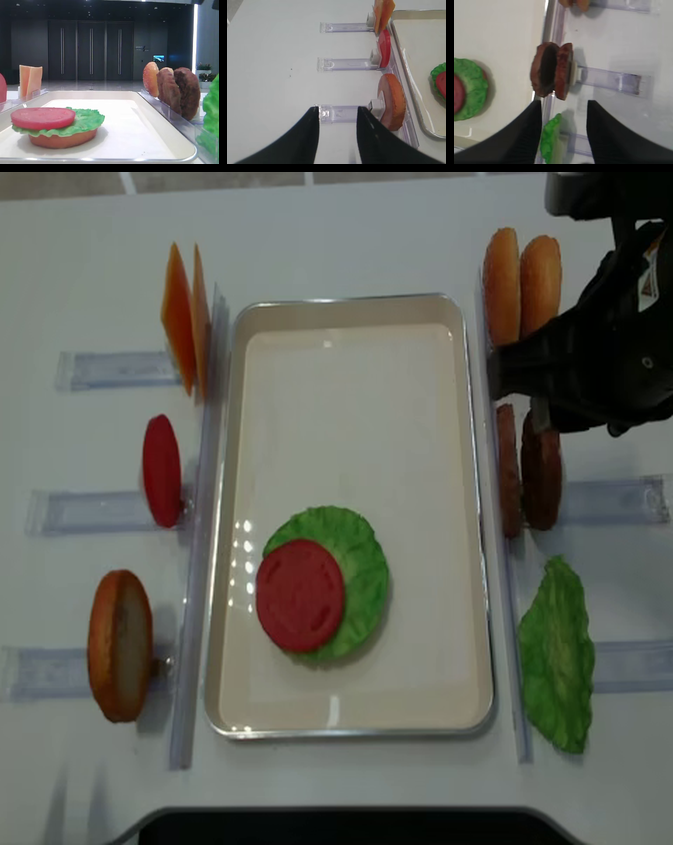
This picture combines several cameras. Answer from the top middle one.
**Question:** distance from camera to the surface at (391, 71)? (in mm)
**Answer:** 368

**Question:** Work out how far the holder at (343, 112) is from the camera's viewpoint. (in mm)
**Answer:** 327

**Question:** Need to know if the surface at (407, 31) is further from the camera than the surface at (382, 66). Return a boolean.
**Answer:** true

**Question:** Next: the surface at (396, 30) or the surface at (342, 86), which is closer to the camera?
**Answer:** surface at (342, 86)

**Question:** what is distance of the surface at (423, 84) to the camera
(in mm)
**Answer:** 345

**Question:** Depth estimate for the surface at (403, 124), please. (in mm)
**Answer:** 301

